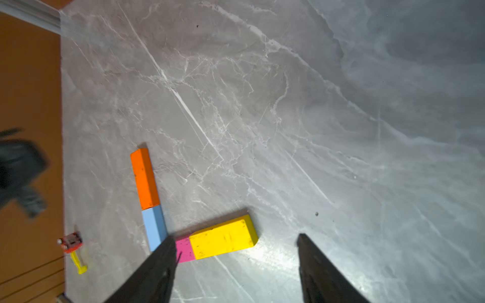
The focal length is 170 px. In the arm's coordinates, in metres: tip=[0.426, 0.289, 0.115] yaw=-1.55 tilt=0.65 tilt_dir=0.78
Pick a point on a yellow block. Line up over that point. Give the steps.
Yellow block: at (231, 236)
Spot straight below the gripper: (281, 197)
Error right in the picture: about -0.054 m
Error up in the picture: about -0.045 m
Picture right, in the arm's axes = (cos(yaw), sin(yaw)) = (cos(-1.55), sin(-1.55)) = (0.021, -1.000)
Picture up, in the arm's axes = (-sin(yaw), cos(yaw)) = (1.000, 0.021)
Move = error right * picture right + error up * picture up = -0.054 * (0.021, -1.000) + (-0.045) * (1.000, 0.021) = (-0.046, 0.053) m
Goal = tip + move = (0.426, 0.289) + (-0.046, 0.053) = (0.380, 0.342) m
Distance to move = sqrt((-0.046)^2 + 0.053^2) = 0.070 m
Already lined up (within 0.02 m)? 0.070 >= 0.02, so no
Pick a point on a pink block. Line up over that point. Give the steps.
Pink block: at (184, 247)
Spot straight below the gripper: (281, 197)
Error right in the picture: about -0.128 m
Error up in the picture: about -0.077 m
Picture right, in the arm's axes = (cos(yaw), sin(yaw)) = (cos(-1.55), sin(-1.55)) = (0.021, -1.000)
Picture up, in the arm's axes = (-sin(yaw), cos(yaw)) = (1.000, 0.021)
Move = error right * picture right + error up * picture up = -0.128 * (0.021, -1.000) + (-0.077) * (1.000, 0.021) = (-0.080, 0.126) m
Goal = tip + move = (0.426, 0.289) + (-0.080, 0.126) = (0.346, 0.415) m
Distance to move = sqrt((-0.080)^2 + 0.126^2) = 0.149 m
Already lined up (within 0.02 m)? 0.149 >= 0.02, so no
